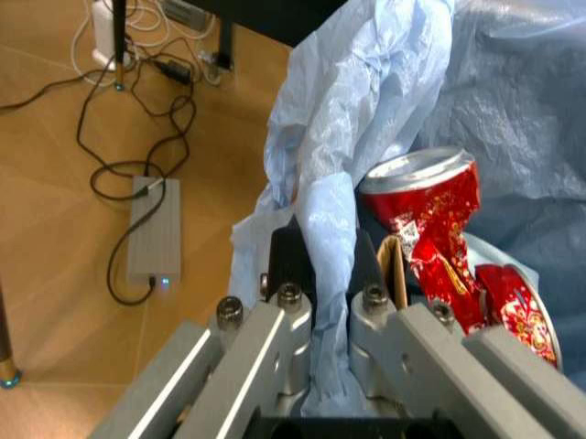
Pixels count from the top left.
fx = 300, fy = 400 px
What's the z-distance of the crushed red can near (430,206) from the camera? In millimetres, please. If it isn't there, say "None".

137 mm

Between the point at (92,68) and the power brick near (151,229), what's closest to the camera? If it isn't there, say "None".

the power brick near (151,229)

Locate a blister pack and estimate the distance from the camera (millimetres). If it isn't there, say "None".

None

